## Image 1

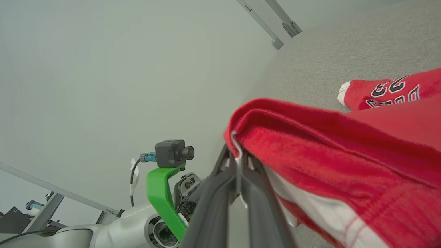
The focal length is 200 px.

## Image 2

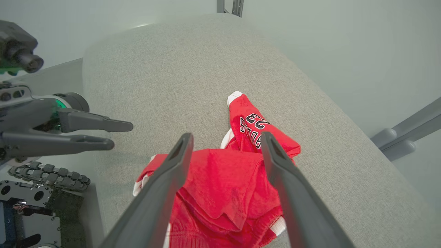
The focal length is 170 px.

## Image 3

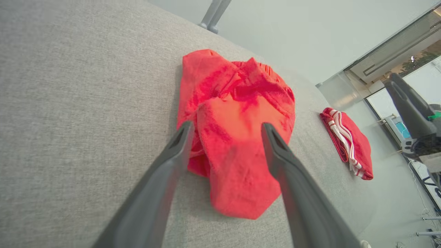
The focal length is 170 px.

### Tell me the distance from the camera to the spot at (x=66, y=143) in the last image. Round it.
I'd estimate 12 cm.

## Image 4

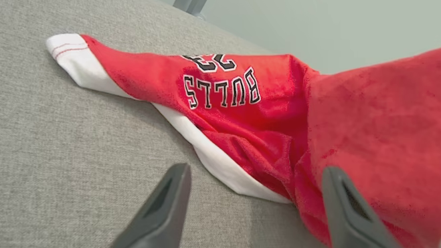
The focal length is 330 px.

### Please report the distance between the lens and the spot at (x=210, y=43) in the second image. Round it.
Approximately 44 cm.

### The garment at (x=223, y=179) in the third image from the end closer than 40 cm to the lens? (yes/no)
Yes.

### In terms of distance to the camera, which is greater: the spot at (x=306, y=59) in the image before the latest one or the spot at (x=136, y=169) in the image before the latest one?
the spot at (x=306, y=59) in the image before the latest one

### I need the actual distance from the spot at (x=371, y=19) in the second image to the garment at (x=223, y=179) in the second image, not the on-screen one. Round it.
Looks like 61 cm.

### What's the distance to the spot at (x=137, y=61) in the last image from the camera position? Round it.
21 cm or so.

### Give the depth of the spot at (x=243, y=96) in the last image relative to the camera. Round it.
About 23 cm from the camera.

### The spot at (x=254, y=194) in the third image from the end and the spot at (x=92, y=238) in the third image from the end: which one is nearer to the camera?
Should be the spot at (x=254, y=194) in the third image from the end.

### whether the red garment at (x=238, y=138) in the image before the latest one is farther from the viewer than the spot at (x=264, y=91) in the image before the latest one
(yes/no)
No.

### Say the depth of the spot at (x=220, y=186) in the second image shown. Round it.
19 cm from the camera.

